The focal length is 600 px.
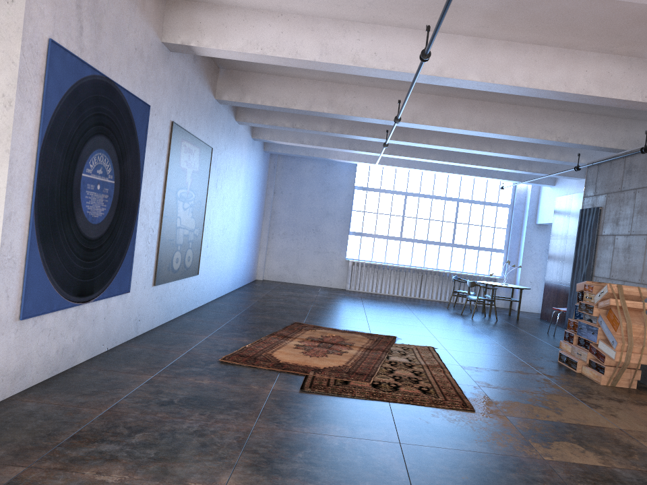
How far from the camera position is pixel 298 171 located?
17.2 metres

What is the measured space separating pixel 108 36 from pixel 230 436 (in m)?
3.77

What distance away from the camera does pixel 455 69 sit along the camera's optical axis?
271 inches

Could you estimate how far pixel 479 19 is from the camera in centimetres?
635

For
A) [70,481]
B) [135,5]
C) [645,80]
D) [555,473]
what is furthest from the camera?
[645,80]

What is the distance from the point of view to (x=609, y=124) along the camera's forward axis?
31.5ft

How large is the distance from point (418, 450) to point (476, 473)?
0.47 m

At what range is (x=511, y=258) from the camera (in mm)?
16993

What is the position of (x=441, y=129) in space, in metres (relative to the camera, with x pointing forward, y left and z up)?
(9.93, -1.96, 1.89)

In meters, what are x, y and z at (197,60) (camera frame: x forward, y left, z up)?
(8.54, 1.77, 2.56)

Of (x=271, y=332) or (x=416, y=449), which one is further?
(x=271, y=332)

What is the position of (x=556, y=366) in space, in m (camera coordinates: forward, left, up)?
(8.44, -3.37, -1.79)

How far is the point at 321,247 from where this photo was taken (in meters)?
17.2

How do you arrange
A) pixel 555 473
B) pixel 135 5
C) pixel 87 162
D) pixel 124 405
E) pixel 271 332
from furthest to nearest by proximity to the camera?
pixel 271 332
pixel 135 5
pixel 87 162
pixel 124 405
pixel 555 473

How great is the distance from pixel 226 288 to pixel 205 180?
11.8ft

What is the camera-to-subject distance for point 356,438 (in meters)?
4.45

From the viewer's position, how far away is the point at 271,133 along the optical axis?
1364 cm

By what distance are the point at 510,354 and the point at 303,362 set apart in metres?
3.83

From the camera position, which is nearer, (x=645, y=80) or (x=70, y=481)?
(x=70, y=481)

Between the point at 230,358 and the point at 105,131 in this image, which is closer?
the point at 105,131

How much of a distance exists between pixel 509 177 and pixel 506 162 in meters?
2.06

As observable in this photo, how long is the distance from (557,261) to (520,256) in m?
2.39

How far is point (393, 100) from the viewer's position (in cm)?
974
